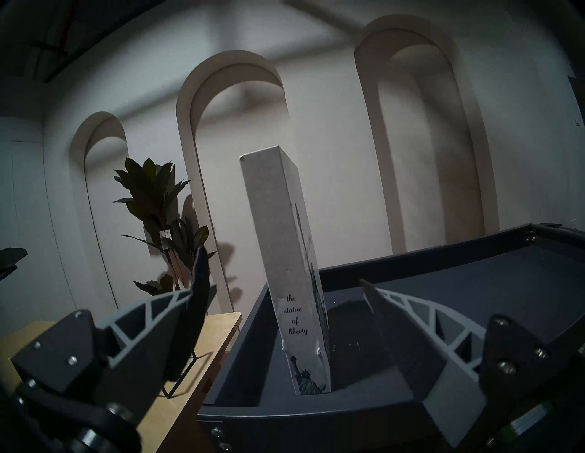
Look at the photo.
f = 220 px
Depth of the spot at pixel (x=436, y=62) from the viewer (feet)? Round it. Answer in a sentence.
I'd say 5 ft.
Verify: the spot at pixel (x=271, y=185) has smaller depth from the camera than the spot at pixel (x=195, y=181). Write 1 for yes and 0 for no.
1
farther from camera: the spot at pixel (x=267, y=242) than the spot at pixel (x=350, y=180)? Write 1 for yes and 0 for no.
0
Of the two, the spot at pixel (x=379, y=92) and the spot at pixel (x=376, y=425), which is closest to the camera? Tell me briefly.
Should be the spot at pixel (x=376, y=425).
